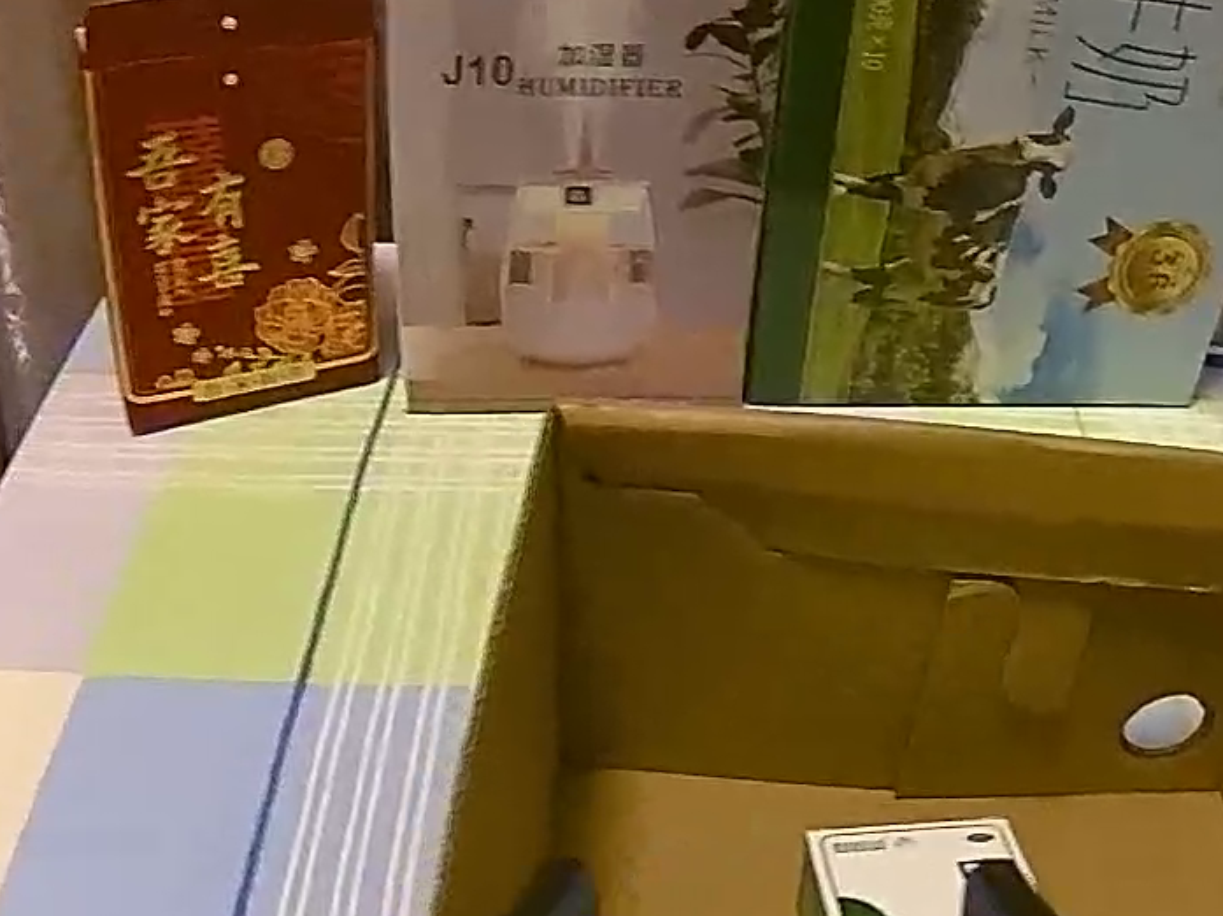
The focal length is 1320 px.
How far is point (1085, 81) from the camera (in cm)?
44.7
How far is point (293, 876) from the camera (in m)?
0.337
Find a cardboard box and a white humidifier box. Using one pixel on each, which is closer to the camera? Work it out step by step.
Cardboard box: pixel (579, 44), depth ≈ 41.0 cm
White humidifier box: pixel (579, 243), depth ≈ 46.0 cm
Depths: 41.0 < 46.0
Closer to the camera: cardboard box
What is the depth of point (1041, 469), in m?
0.307
